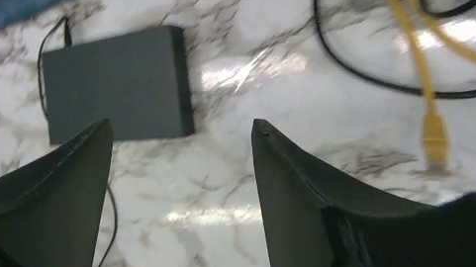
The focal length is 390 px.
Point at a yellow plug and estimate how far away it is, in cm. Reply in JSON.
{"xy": [434, 138], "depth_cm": 26.8}
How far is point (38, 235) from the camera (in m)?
0.079
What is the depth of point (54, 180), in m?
0.089
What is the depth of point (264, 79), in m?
0.324
